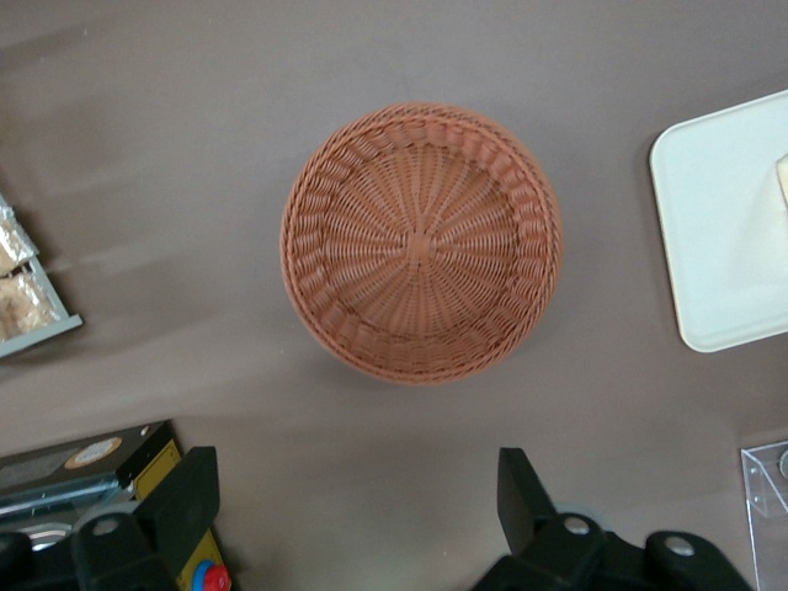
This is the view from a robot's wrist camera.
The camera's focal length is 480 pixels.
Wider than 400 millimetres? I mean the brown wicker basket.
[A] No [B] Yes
[A]
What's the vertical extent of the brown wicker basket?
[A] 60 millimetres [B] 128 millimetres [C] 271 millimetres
[A]
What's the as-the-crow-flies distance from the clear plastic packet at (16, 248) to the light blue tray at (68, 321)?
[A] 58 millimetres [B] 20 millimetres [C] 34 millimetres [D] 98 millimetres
[D]
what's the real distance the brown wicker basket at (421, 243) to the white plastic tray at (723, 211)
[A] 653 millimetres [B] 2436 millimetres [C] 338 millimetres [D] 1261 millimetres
[C]
